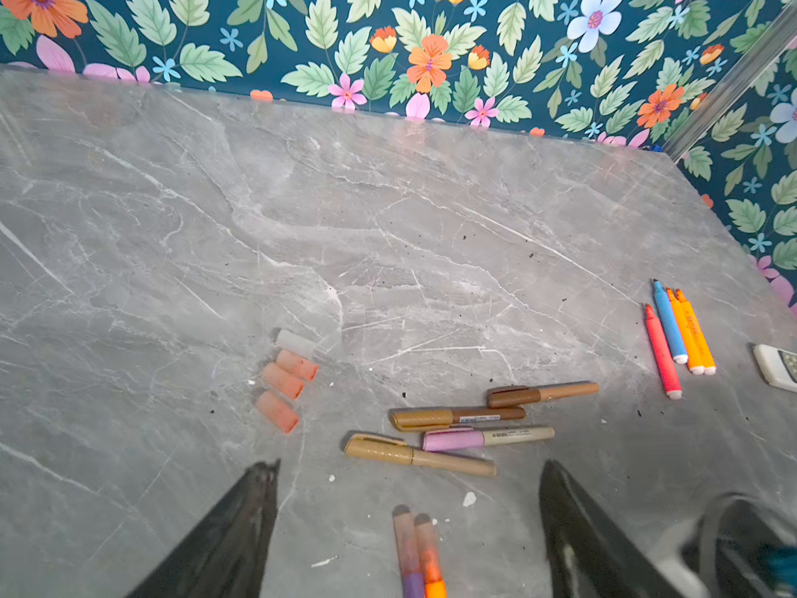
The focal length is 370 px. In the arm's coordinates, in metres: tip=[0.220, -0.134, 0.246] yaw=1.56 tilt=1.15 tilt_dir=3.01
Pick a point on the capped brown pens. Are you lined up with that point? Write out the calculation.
Capped brown pens: pixel (457, 415)
Going straight down, the gripper lands at: (324, 555)
Offset right in the picture: about 0.108 m
Offset up in the picture: about 0.098 m
Picture right, in the arm's axes = (cos(yaw), sin(yaw)) = (cos(1.56), sin(1.56)) = (0.011, 1.000)
Picture up, in the arm's axes = (-sin(yaw), cos(yaw)) = (-1.000, 0.011)
Move = offset right * picture right + offset up * picture up = 0.108 * (0.011, 1.000) + 0.098 * (-1.000, 0.011) = (-0.097, 0.109) m
Target = tip + move = (0.220, -0.134) + (-0.097, 0.109) = (0.123, -0.025) m
Distance to move = sqrt((-0.097)^2 + 0.109^2) = 0.146 m
Lined up (within 0.02 m)? 0.146 >= 0.02, so no
